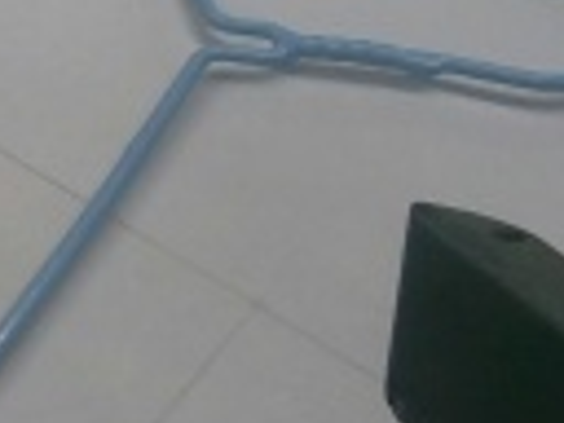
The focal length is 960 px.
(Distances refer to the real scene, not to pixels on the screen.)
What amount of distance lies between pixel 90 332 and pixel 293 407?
41 mm

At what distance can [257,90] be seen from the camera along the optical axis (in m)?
0.233

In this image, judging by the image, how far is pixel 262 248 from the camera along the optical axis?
0.672 feet

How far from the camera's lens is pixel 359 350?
19.3 cm

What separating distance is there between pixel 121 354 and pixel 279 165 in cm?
5.9

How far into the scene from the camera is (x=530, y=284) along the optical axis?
0.299ft

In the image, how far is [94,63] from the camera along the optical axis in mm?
234

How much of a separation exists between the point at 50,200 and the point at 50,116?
2.5 centimetres

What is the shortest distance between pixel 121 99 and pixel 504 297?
15.2 cm

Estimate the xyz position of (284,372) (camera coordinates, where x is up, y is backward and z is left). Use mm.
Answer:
(-31, -188, 0)

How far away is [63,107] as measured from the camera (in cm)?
22.5

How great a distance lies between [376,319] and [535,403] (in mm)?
111

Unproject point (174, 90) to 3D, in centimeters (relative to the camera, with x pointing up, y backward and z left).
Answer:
(2.8, -22.5, 2.6)

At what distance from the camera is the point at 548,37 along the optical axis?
0.250 metres

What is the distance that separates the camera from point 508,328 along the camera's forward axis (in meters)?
0.090

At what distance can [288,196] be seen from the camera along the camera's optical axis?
214mm

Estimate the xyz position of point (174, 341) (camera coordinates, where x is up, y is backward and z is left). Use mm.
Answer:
(-26, -189, 21)
